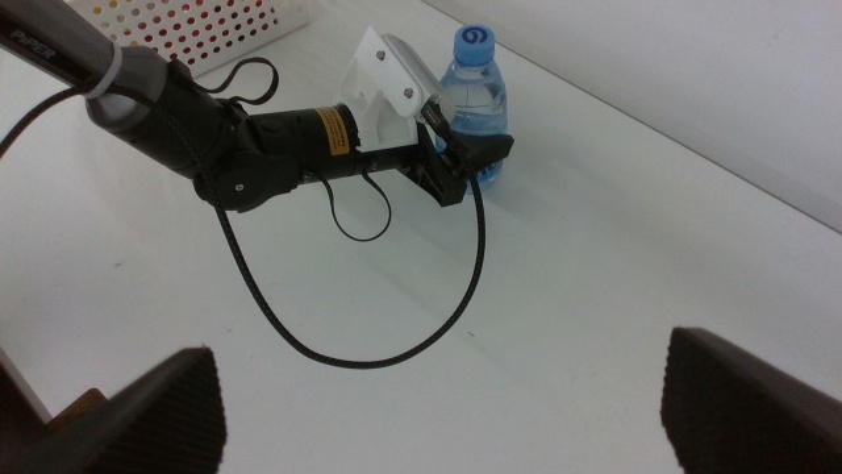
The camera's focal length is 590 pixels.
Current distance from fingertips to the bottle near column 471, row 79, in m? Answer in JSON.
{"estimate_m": 0.401}
